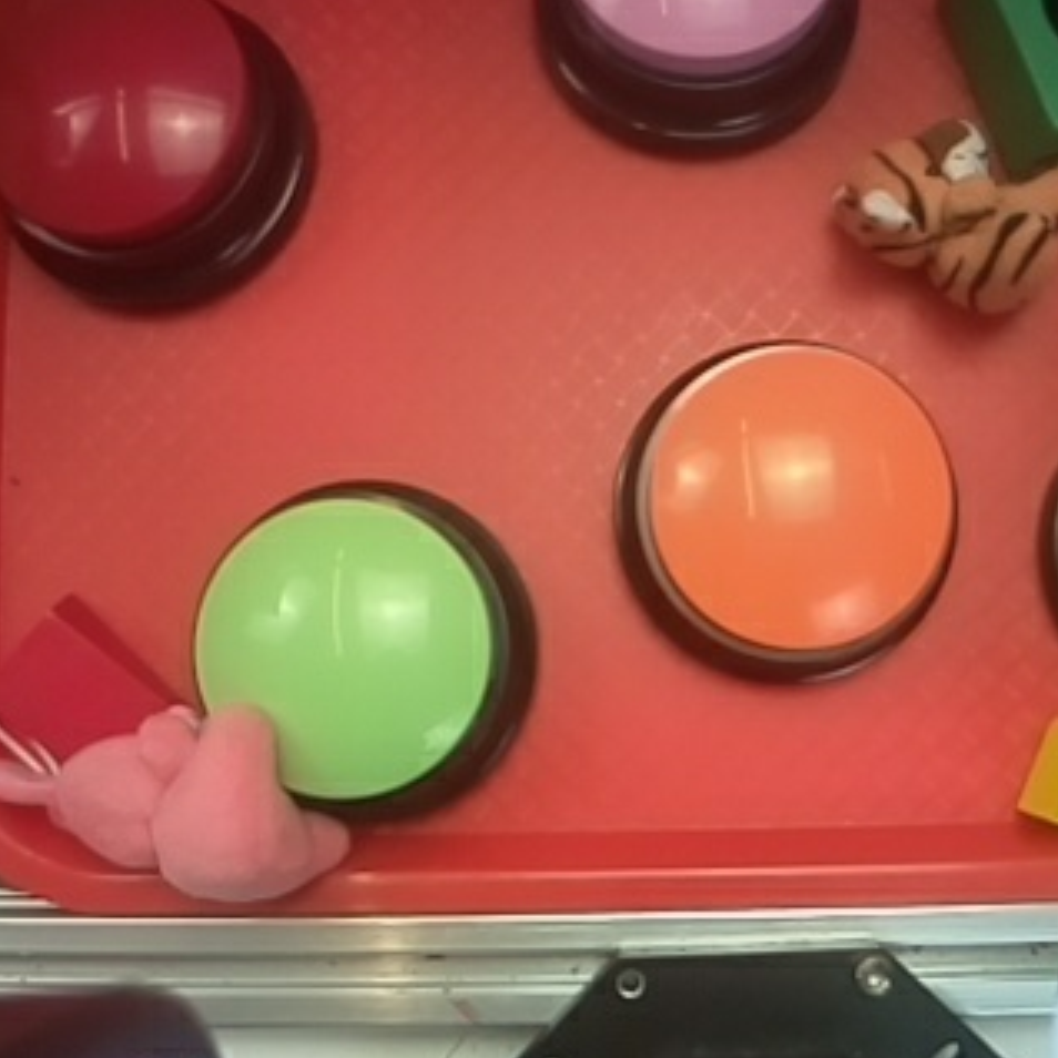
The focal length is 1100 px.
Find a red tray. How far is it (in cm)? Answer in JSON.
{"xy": [484, 284], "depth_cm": 29.6}
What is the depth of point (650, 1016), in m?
0.275
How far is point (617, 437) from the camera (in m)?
0.296
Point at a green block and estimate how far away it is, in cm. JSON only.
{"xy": [1043, 44], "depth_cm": 26.8}
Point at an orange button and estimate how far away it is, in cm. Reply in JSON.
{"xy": [790, 500], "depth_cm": 26.8}
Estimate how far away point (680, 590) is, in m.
0.272
